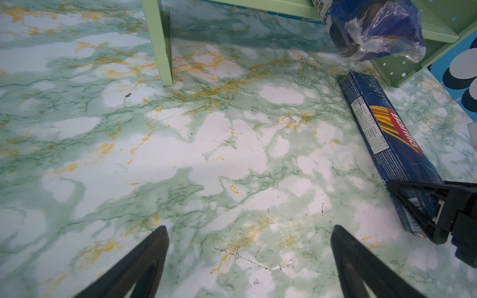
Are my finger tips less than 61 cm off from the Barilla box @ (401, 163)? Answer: yes
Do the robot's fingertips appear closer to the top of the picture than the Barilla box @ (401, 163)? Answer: no
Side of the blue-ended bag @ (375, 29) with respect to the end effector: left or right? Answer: right
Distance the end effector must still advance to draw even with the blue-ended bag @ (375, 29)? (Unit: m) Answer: approx. 0.090 m
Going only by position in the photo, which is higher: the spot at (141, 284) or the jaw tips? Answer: the jaw tips
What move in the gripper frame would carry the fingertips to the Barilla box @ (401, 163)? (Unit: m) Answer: right by 0.221 m, down by 0.050 m, forward by 0.136 m
